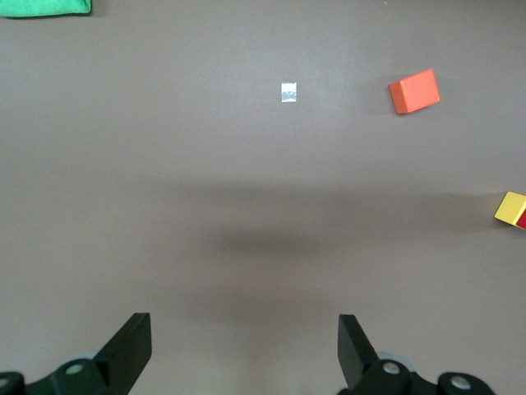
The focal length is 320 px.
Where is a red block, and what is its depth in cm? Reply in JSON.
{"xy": [415, 92], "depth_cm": 46.9}
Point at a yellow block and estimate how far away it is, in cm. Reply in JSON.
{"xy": [512, 207], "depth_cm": 52.4}
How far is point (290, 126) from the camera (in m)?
0.533
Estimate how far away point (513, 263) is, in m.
0.574
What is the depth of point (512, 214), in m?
0.520
